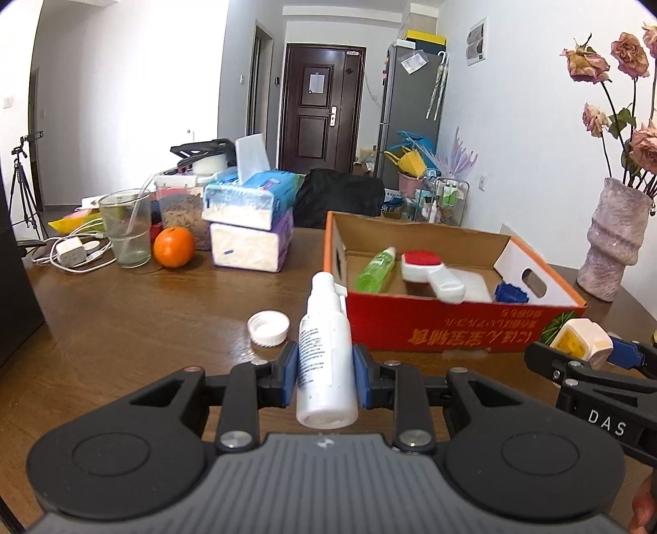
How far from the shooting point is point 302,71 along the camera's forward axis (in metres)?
3.83

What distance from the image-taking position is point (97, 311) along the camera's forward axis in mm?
307

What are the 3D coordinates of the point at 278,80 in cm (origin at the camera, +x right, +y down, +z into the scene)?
(-70.4, -279.2, 376.4)

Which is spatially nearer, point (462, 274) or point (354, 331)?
point (354, 331)

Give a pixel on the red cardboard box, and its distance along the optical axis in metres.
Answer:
[444, 325], 0.285 metres

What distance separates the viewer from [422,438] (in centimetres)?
6.0

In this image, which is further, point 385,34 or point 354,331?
point 385,34

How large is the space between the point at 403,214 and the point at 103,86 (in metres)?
3.27

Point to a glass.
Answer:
(126, 228)

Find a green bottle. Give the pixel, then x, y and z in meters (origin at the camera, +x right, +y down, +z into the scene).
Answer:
(378, 271), at (0.067, -0.003, 0.397)

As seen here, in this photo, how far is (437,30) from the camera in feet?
8.07

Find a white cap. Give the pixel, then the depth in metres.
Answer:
[269,327], 0.305 metres

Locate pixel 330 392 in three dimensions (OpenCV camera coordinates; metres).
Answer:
(0.001, 0.048, 0.119)

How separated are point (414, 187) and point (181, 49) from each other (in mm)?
2421

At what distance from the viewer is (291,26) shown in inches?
135.23

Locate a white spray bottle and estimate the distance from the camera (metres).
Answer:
(325, 353), 0.133 metres

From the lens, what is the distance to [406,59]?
7.542 ft

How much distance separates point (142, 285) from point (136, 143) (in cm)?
287.6

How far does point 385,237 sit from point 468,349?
0.23 meters

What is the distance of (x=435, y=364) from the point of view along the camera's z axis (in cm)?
29.3

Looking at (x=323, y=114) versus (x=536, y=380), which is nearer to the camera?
(x=536, y=380)

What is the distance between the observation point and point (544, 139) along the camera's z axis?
99.6cm
